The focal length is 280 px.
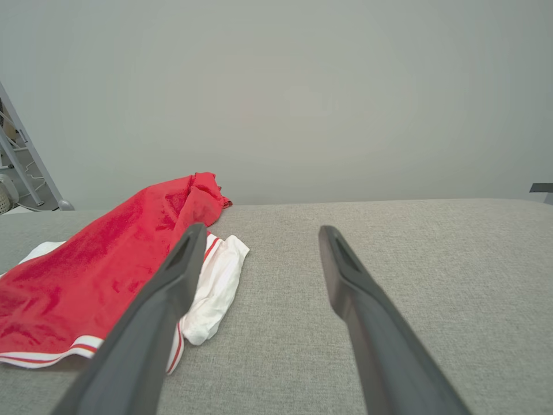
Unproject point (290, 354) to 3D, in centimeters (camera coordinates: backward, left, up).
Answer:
(-21.7, -1.1, -11.2)

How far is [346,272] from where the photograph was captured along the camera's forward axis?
0.09 m

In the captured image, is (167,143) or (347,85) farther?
(167,143)

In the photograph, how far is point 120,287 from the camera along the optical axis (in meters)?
0.26

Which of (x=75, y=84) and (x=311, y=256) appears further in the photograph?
(x=75, y=84)

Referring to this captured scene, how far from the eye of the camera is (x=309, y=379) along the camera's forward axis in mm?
201

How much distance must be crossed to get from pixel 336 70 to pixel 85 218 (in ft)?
1.50

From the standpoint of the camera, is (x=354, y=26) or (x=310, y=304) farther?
(x=354, y=26)

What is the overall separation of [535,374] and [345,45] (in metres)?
0.44

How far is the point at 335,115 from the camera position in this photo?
49.9cm

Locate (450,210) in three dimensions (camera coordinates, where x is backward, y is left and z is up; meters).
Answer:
(-0.374, -0.220, -0.003)

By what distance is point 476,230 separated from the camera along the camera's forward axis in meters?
0.34

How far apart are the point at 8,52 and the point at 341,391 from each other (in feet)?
2.64

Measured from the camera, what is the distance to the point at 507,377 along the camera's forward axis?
0.660 ft

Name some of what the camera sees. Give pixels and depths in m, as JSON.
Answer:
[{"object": "garment", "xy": [97, 271], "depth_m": 0.277}]

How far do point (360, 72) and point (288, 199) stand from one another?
0.27 m

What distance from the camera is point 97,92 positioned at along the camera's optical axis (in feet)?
1.76

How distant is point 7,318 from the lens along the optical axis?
0.769 ft
